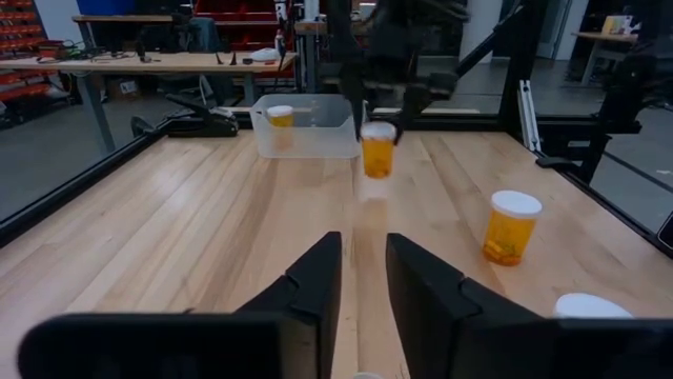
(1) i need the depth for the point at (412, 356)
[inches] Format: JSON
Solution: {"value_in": 3.2}
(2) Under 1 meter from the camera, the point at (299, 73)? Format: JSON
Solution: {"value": false}
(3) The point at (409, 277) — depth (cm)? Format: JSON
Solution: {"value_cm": 8.2}
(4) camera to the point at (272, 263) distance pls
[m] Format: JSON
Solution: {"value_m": 0.352}
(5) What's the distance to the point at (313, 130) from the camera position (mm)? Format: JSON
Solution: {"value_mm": 569}
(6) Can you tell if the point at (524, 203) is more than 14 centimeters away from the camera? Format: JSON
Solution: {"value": true}
